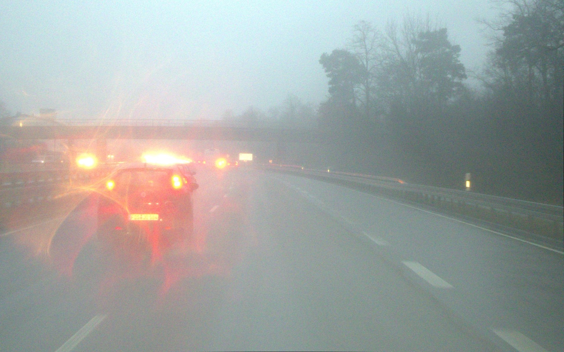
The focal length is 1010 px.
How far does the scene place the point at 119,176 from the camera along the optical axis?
53.5 feet

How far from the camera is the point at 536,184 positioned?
45.6 meters

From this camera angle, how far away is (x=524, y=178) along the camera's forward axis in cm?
4856

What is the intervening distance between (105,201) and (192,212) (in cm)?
142

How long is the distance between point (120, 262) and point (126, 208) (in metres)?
0.87

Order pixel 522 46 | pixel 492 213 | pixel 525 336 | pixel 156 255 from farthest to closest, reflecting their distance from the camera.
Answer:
pixel 522 46 → pixel 492 213 → pixel 156 255 → pixel 525 336

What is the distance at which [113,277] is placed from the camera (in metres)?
16.2

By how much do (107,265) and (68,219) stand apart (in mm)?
954

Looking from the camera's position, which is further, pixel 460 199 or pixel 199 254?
pixel 460 199

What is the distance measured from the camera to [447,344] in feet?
27.7

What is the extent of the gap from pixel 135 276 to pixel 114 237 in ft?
2.34

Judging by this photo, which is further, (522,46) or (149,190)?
(522,46)

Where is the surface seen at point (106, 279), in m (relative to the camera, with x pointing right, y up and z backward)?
(-2.78, -1.71, -16.13)

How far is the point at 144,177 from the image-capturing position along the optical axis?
53.9ft

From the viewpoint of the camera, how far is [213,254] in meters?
16.4

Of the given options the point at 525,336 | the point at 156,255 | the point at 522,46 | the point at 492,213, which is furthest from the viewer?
the point at 522,46

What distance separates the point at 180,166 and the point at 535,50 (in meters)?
26.2

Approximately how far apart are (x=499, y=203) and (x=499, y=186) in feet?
1.86

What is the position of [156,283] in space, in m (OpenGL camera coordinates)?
(-1.99, -1.78, -16.24)

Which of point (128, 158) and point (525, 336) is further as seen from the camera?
point (128, 158)

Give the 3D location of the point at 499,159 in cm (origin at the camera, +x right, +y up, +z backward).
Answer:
(661, 39, -3034)

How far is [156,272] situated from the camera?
16.3 metres

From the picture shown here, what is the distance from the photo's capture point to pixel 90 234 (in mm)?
16147
